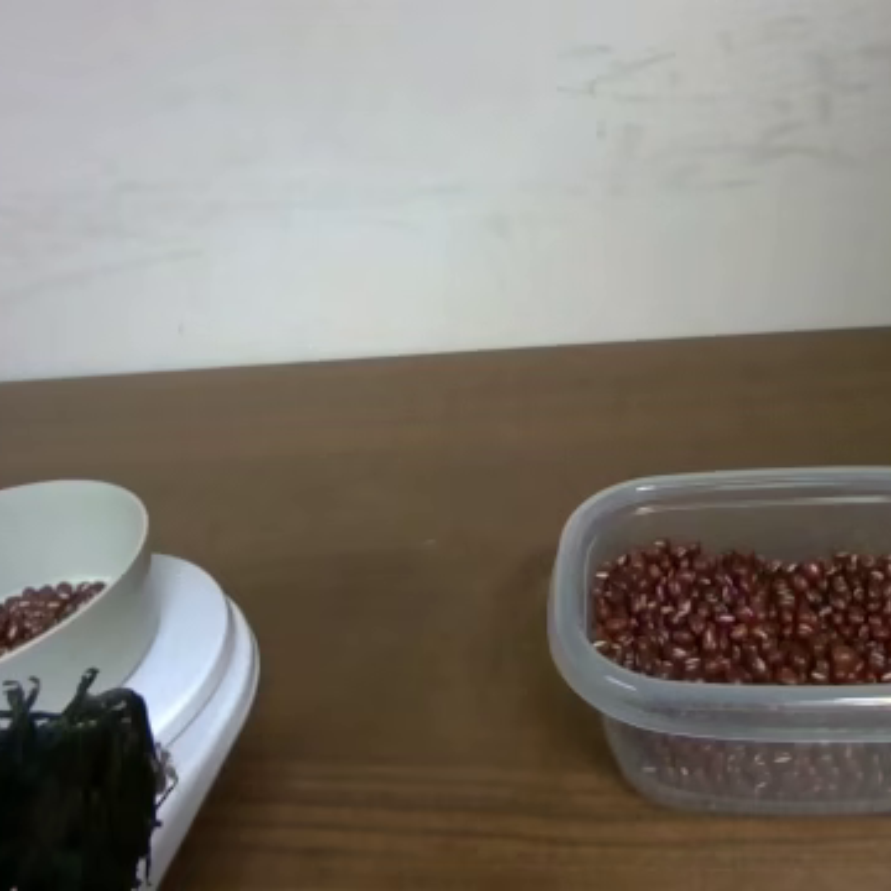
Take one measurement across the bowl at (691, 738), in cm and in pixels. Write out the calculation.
True size ≈ 12.1 cm
Edge pixels: (821, 469), (821, 813)
Size in the image = 813 - 469 = 344 px
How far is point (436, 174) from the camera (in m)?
0.570
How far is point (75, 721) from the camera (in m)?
0.082
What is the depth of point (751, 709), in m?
0.216
